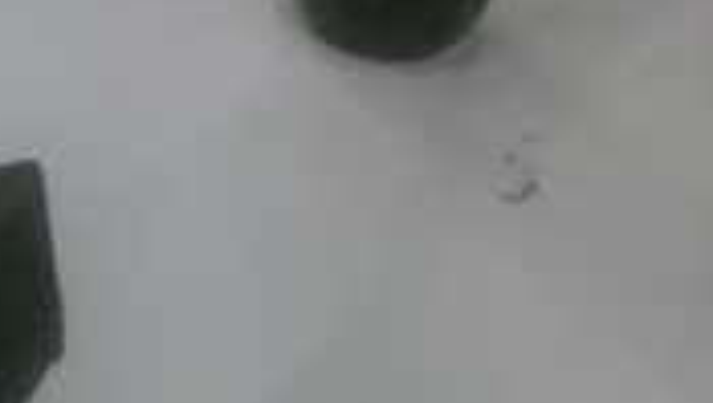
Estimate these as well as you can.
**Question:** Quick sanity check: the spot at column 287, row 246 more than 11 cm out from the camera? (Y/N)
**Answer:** Y.

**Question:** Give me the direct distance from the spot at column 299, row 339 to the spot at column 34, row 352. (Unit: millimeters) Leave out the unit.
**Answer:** 114

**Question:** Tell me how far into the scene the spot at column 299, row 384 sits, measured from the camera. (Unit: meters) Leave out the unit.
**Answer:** 0.188

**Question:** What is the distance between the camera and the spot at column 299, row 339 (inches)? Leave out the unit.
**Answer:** 7.7

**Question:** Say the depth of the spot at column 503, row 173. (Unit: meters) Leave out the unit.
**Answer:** 0.245

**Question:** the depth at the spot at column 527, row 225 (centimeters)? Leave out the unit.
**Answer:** 23.2

